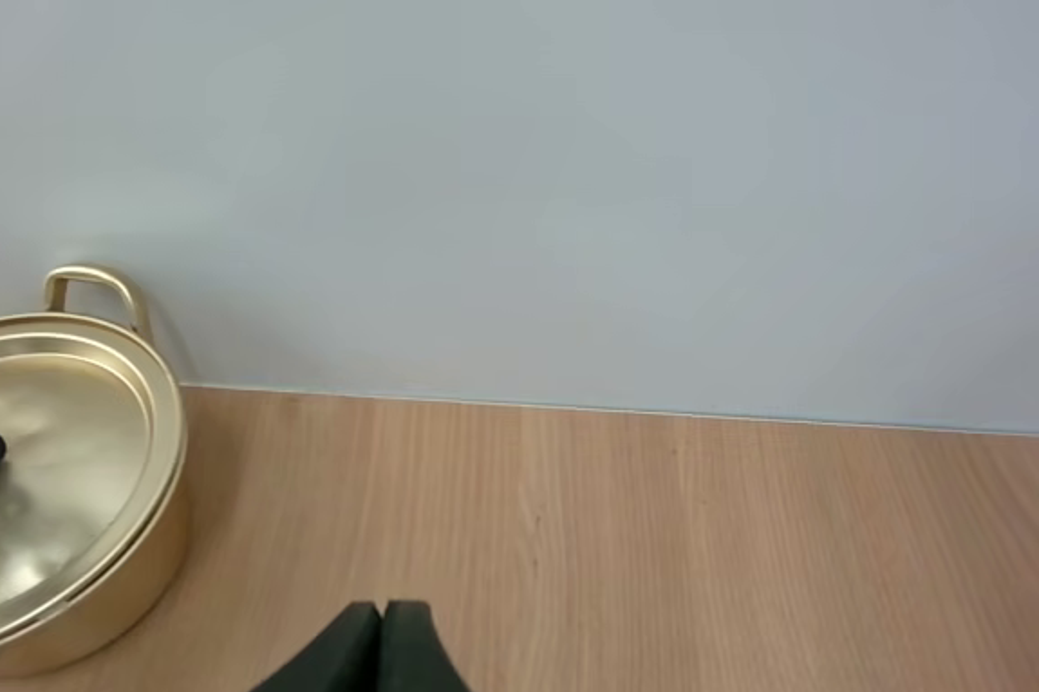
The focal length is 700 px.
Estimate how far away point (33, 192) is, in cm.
30.8
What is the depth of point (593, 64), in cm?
24.2
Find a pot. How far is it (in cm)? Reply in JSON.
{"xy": [47, 544], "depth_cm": 26.5}
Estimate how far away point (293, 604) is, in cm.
32.6
